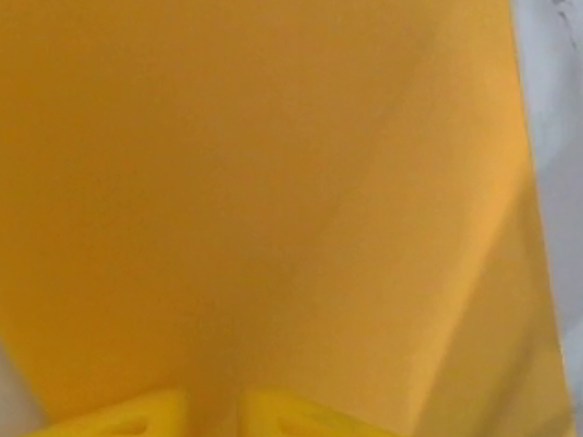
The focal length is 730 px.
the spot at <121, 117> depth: 7.7 cm
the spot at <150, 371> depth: 8.7 cm
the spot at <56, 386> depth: 7.9 cm
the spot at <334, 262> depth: 10.8 cm
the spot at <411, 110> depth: 11.3 cm
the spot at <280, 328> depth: 10.3 cm
